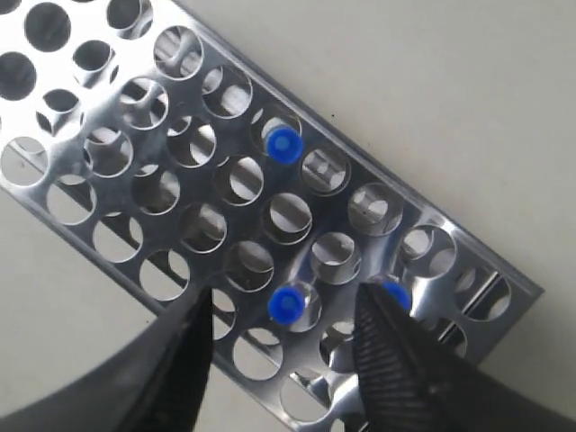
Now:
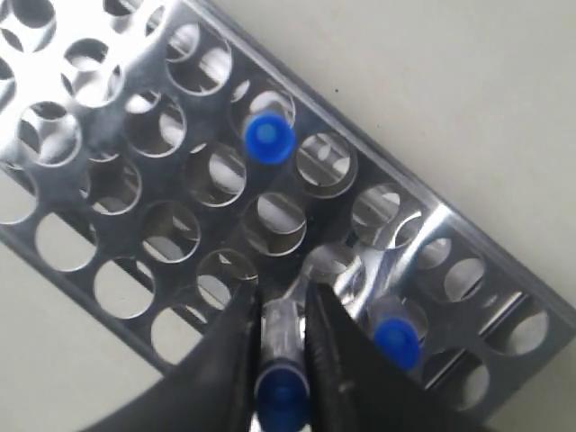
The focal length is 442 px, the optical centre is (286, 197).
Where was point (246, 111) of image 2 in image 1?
[260, 131]
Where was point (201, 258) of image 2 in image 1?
[227, 249]
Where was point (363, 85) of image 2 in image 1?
[355, 113]
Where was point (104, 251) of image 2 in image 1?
[149, 245]
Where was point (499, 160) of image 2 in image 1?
[474, 173]
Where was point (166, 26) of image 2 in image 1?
[202, 67]
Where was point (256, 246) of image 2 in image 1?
[272, 237]
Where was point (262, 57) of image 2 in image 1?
[275, 88]
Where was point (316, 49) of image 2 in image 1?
[315, 84]
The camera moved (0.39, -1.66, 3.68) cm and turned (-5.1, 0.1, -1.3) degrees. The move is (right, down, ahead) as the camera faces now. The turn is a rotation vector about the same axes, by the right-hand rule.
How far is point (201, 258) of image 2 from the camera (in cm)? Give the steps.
Same point in image 1: (227, 249)
Lens distortion: small
Corrected for the turn = (227, 249) rotated by (5.1, -0.1, 1.3) degrees = (226, 208)
Parallax in y = 208 − 258 = -50 px
Pixels from centre = 208 − 197 = 11 px
Depth = (focal length × move down − pixels from centre × move ahead) ÷ parallax = (442 × (-1.66) − 11 × 3.68) ÷ (-50) = (-733.72 − 40.48) ÷ (-50) = -774.2 ÷ (-50) = 15.5 cm
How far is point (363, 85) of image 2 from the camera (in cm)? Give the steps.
Same point in image 1: (355, 113)
Lens distortion: small
Corrected for the turn = (355, 113) rotated by (5.1, -0.1, 1.3) degrees = (358, 73)
Parallax in y = 73 − 85 = -12 px
Pixels from centre = 73 − 197 = -124 px
Depth = (focal length × move down − pixels from centre × move ahead) ÷ parallax = (442 × (-1.66) − (-124) × 3.68) ÷ (-12) = (-733.72 − (-456.32)) ÷ (-12) = -277.4 ÷ (-12) = 23.1 cm
